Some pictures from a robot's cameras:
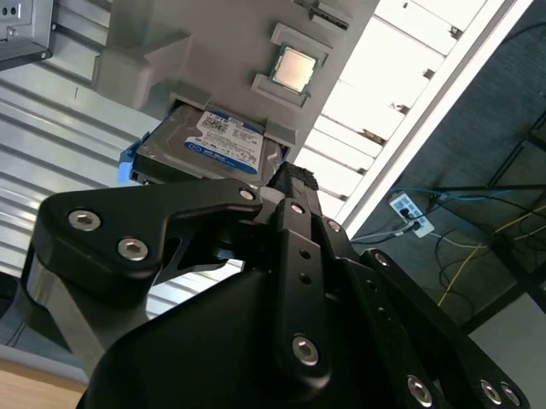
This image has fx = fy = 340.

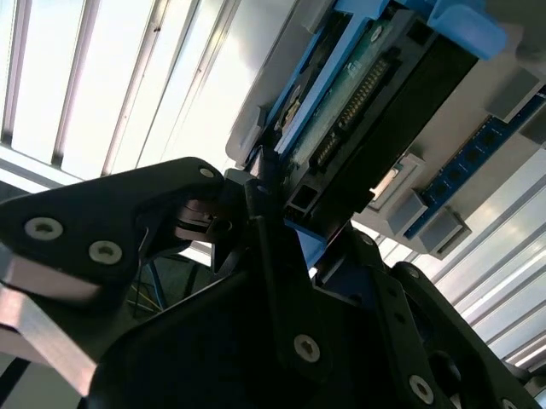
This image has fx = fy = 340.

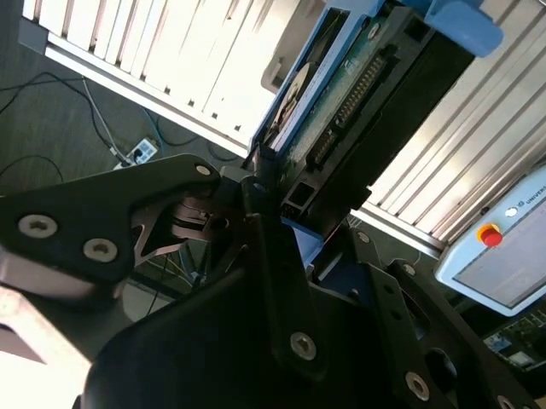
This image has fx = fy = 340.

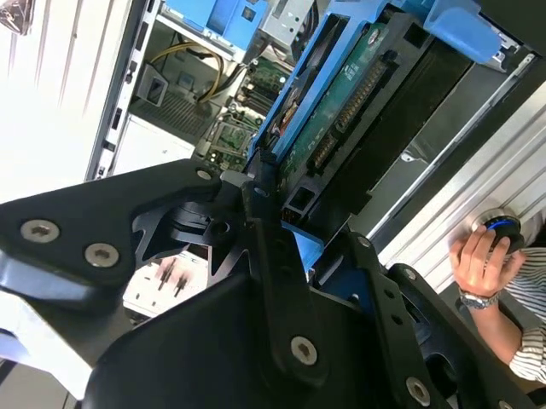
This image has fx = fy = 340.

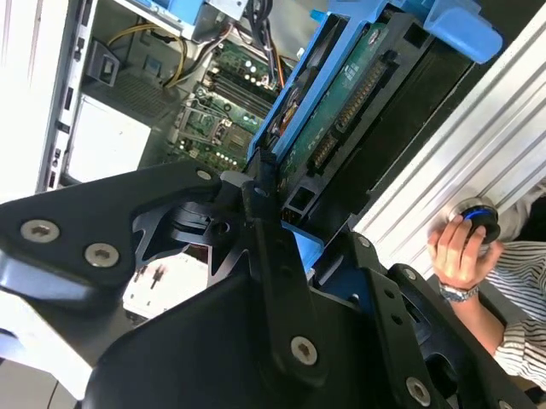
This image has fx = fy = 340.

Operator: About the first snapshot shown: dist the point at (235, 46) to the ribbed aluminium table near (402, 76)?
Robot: 166 millimeters
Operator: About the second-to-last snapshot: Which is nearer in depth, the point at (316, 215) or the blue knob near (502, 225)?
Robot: The point at (316, 215)
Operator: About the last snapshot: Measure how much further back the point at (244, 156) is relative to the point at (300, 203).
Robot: 409 millimeters
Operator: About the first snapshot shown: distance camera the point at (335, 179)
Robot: 397 millimeters
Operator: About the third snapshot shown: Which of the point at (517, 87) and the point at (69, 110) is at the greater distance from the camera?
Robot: The point at (69, 110)
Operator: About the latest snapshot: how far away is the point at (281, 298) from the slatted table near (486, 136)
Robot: 549 millimeters
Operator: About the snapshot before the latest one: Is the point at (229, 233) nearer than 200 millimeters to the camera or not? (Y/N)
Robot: Y
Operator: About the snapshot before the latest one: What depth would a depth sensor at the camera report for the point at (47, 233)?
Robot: 68 millimeters
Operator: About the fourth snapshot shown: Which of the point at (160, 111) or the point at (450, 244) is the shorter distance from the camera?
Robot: The point at (160, 111)
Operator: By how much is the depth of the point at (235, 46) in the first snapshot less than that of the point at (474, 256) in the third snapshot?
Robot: 274 millimeters
